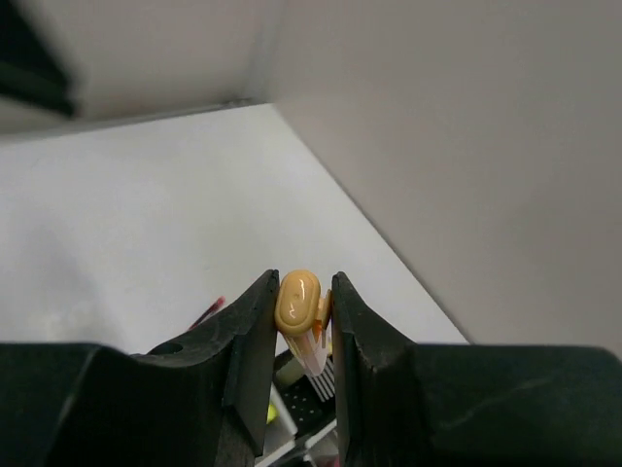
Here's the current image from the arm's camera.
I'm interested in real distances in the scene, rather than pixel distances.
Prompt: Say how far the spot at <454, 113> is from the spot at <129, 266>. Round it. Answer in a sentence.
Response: I'd say 50 cm.

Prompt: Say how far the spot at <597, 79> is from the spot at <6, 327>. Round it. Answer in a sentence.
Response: I'd say 70 cm.

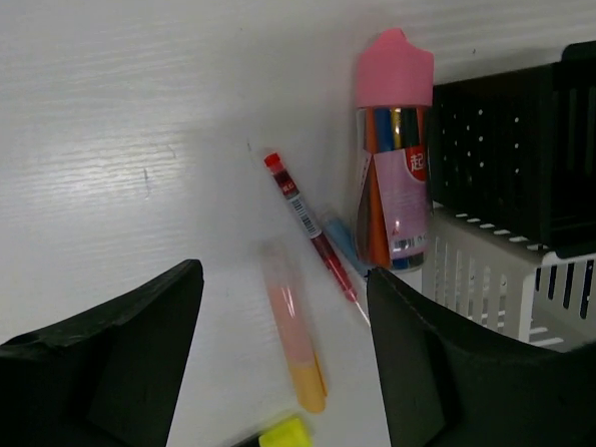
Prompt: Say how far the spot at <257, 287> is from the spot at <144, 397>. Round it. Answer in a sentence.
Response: I'd say 17 cm.

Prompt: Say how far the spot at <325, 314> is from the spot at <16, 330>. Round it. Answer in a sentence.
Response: I'd say 20 cm.

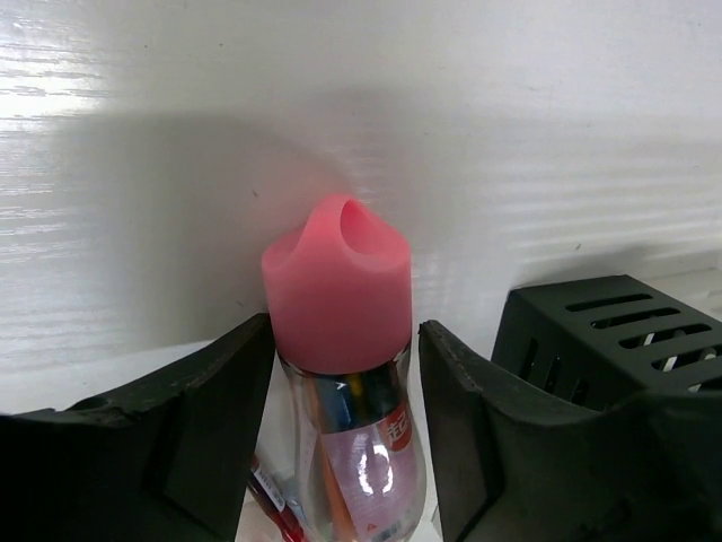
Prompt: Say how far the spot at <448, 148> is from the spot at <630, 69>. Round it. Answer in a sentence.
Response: I'd say 8 cm.

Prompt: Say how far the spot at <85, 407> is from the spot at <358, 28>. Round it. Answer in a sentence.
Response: I'd say 11 cm.

